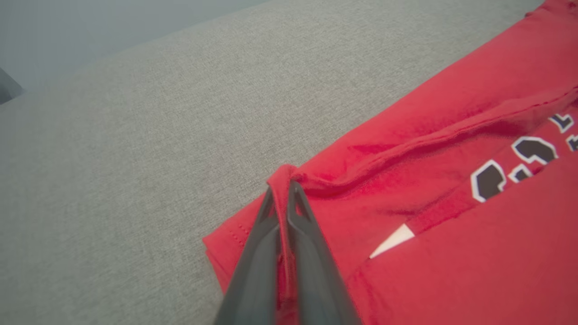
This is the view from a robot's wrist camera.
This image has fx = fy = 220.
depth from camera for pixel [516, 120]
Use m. 0.136 meters from the camera.
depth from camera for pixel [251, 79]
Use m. 0.193 meters from the camera.
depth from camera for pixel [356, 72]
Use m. 0.187 meters from the camera.
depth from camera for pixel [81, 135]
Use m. 0.177 meters from the camera.
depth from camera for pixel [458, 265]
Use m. 0.095 meters from the camera.
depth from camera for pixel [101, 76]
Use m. 0.228 meters from the camera.
